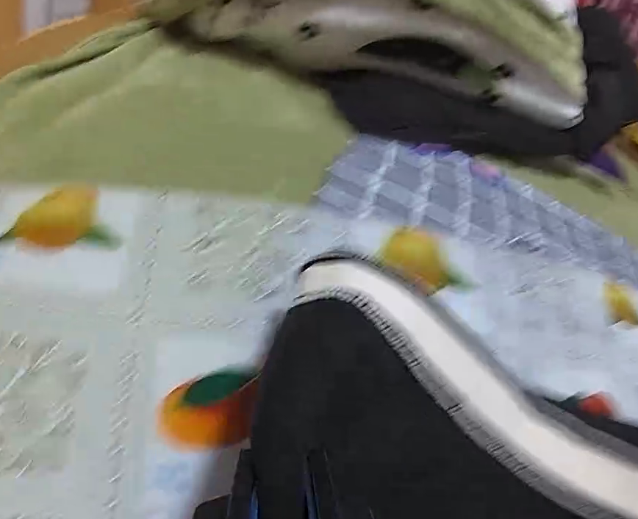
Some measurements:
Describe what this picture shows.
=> A black item with a white stripe edged in grey is seen close up over a pale fruit-printed cover, with green fabric and a pile of cloth behind it.
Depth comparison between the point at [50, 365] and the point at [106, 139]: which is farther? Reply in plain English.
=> Of the point at [50, 365] and the point at [106, 139], the camera is farther from the point at [106, 139].
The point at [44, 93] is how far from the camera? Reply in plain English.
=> Measured from the camera, the point at [44, 93] is 15.3 in away.
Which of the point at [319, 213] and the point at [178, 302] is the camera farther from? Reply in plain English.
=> Of the point at [319, 213] and the point at [178, 302], the one sitting further away is the point at [319, 213].
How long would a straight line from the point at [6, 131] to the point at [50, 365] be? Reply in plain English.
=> As the crow flies, the point at [6, 131] to the point at [50, 365] is 10.6 in.
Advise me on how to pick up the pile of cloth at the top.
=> Support it from underneath, keeping the layers together.
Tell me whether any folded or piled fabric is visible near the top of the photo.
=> Yes, there is a pile of fabric near the top.
